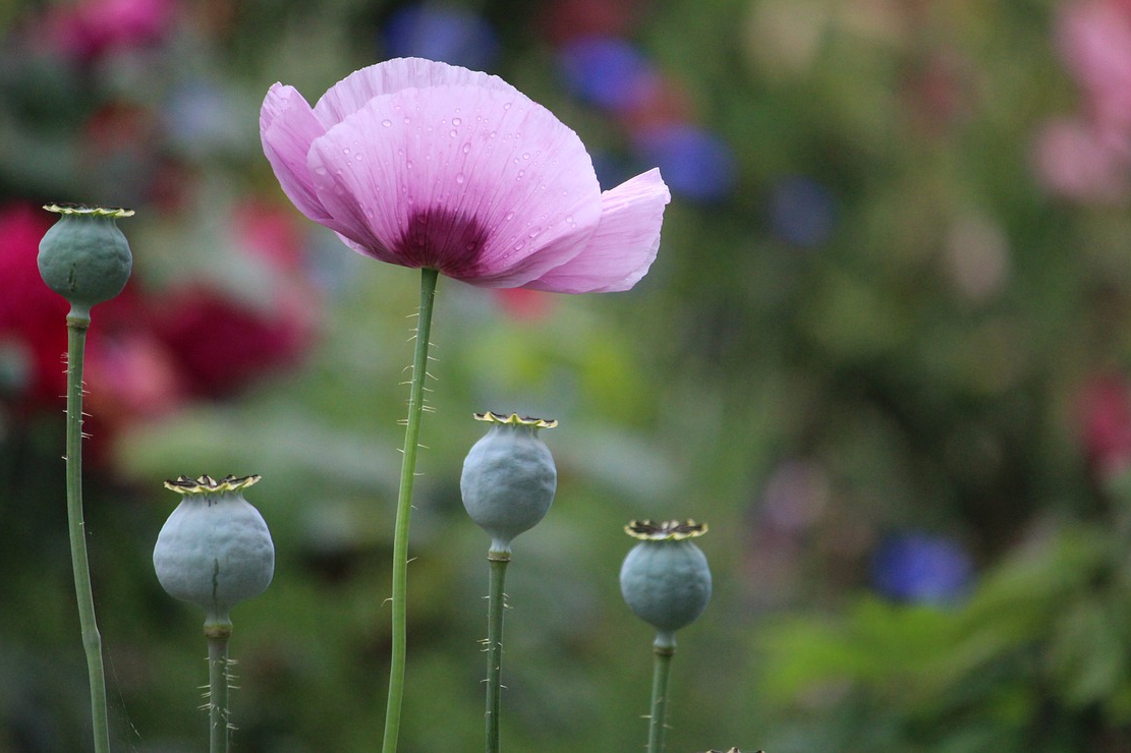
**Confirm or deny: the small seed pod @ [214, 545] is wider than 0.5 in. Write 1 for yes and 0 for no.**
1

